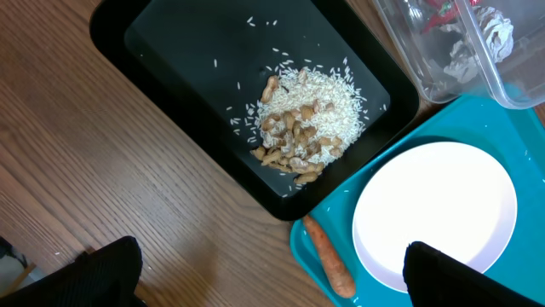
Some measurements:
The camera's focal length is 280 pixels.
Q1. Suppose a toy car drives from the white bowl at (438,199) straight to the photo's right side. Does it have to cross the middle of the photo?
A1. no

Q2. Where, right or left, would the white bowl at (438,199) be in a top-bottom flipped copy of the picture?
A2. right

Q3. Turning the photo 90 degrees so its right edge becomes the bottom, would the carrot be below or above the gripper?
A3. below

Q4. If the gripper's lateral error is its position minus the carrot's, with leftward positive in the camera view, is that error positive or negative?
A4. positive

